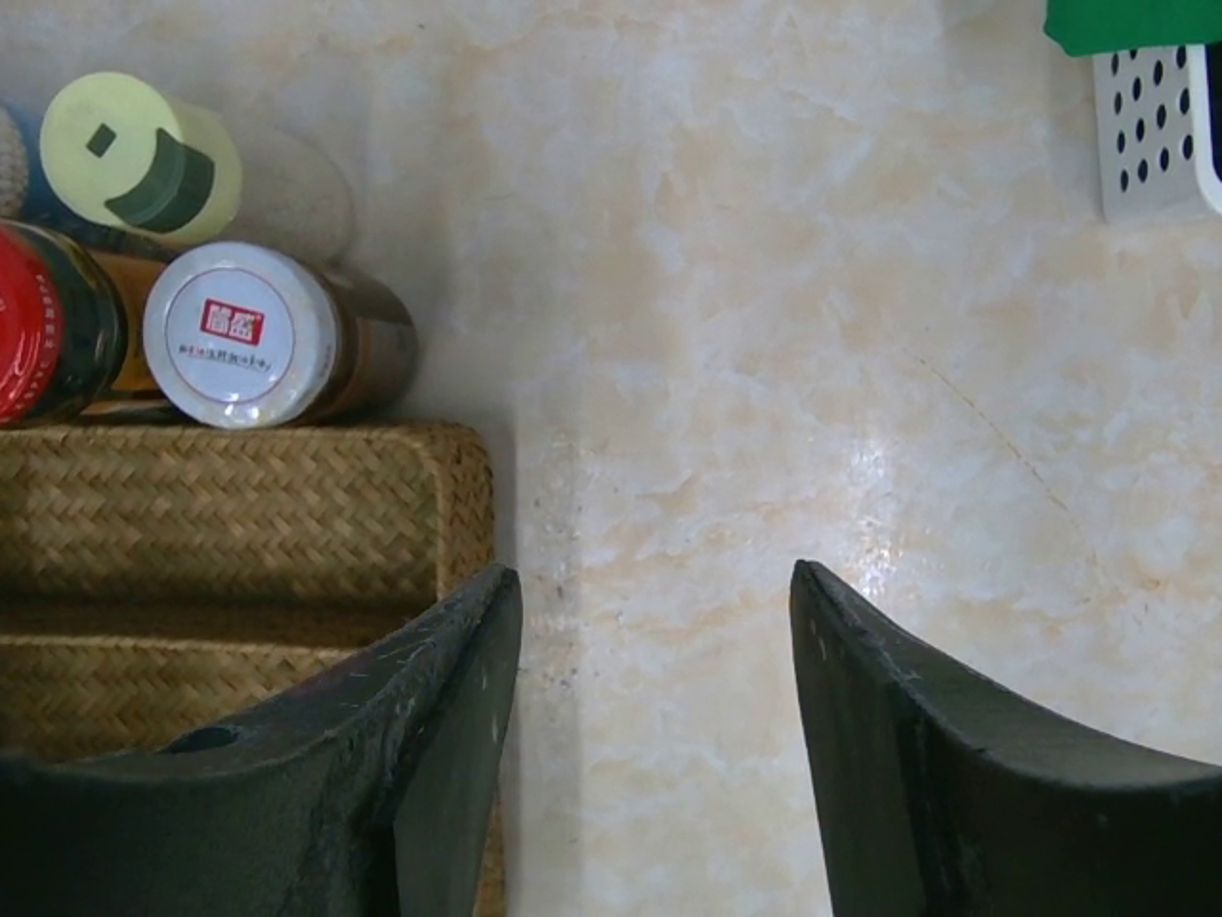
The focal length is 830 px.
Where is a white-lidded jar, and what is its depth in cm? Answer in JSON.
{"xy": [279, 339], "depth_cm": 27.0}
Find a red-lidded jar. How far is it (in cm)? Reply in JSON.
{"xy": [4, 310], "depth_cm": 23.1}
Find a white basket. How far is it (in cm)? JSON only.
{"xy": [1161, 186], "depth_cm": 29.2}
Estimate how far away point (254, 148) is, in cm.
30.1
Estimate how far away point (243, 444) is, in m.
0.37
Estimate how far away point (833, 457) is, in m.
0.36
